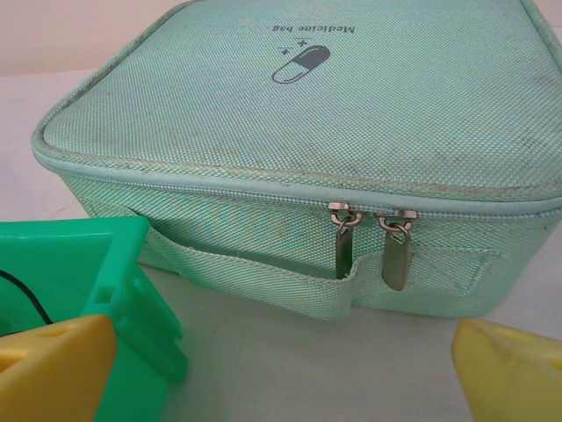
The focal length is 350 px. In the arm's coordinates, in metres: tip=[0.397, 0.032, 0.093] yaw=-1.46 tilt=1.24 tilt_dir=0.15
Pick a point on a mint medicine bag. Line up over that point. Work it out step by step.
Mint medicine bag: pixel (333, 123)
Spot straight below the gripper: (303, 413)
Error right in the picture ~ 0.022 m
Error up in the picture ~ 0.087 m
Picture right, in the arm's axes = (cos(yaw), sin(yaw)) = (cos(-1.46), sin(-1.46)) = (0.111, -0.994)
Picture up, in the arm's axes = (-sin(yaw), cos(yaw)) = (0.994, 0.111)
Move = error right * picture right + error up * picture up = 0.022 * (0.111, -0.994) + 0.087 * (0.994, 0.111) = (0.089, -0.012) m
New position = tip + move = (0.397, 0.032) + (0.089, -0.012) = (0.486, 0.020) m
Distance to move = sqrt(0.089**2 + (-0.012)**2) = 0.090 m
Lined up before moving (within 0.02 m)? 0.090 >= 0.02, so no
